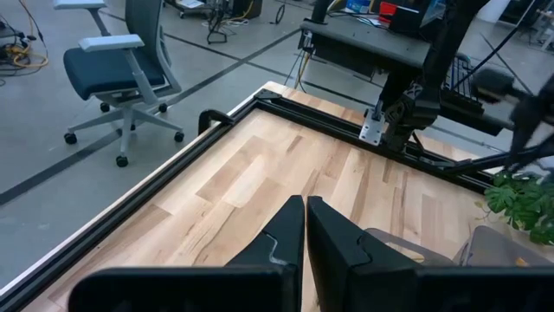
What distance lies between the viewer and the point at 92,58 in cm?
149.8

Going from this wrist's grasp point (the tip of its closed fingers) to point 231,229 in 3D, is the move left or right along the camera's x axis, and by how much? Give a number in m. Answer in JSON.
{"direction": "left", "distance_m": 0.087}

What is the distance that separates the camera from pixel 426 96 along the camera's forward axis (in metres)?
0.578

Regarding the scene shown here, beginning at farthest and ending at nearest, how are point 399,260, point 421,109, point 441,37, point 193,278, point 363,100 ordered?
point 363,100, point 421,109, point 441,37, point 399,260, point 193,278

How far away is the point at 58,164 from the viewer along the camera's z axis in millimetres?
1561

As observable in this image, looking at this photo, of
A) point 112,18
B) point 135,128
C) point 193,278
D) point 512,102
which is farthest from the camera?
point 112,18

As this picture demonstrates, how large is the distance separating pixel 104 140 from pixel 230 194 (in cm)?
162.2

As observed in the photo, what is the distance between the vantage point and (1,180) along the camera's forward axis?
4.669ft

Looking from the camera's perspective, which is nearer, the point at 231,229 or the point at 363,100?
the point at 231,229

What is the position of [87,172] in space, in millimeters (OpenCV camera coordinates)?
(-1069, 74, 1551)

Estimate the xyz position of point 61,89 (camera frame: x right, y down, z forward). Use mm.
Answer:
(-1647, -522, 2099)

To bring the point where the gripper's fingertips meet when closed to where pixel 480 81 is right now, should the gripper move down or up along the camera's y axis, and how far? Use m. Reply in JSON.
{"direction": "up", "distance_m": 0.115}

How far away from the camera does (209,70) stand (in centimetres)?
271.7

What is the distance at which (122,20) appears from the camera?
10.730ft

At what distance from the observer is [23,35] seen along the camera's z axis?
2422 mm

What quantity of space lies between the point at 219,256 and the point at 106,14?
3.988 meters

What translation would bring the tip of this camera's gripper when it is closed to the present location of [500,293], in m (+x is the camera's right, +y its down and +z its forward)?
(0.018, -0.002, -0.074)

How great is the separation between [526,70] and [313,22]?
445.3 cm

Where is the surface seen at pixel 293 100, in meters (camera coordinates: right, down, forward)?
(0.039, -0.167, 0.803)

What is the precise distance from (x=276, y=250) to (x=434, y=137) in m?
2.753

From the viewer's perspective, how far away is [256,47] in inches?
134.21

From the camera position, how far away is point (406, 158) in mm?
668

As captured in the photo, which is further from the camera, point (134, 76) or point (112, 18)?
point (112, 18)

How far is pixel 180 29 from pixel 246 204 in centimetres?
351.4

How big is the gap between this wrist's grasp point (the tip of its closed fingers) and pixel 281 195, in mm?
420

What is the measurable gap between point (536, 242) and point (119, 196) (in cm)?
162.2

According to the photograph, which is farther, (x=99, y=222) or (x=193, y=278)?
(x=99, y=222)
